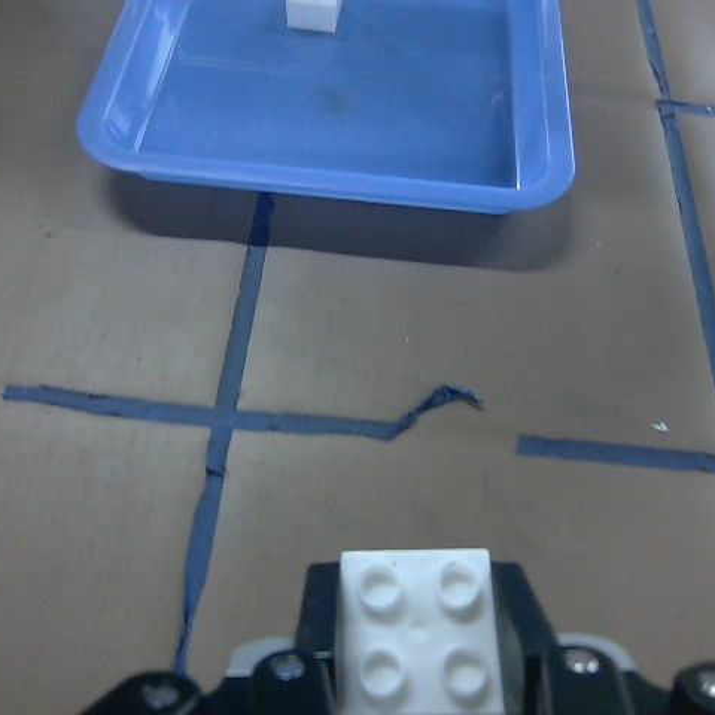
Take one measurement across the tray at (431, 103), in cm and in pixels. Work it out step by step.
True size ≈ 26.8 cm
Edges: (84, 106), (568, 106)
Apparent size = 568 - 84 = 484 px
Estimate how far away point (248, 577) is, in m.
0.284
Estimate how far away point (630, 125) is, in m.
0.433
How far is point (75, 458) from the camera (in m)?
0.305
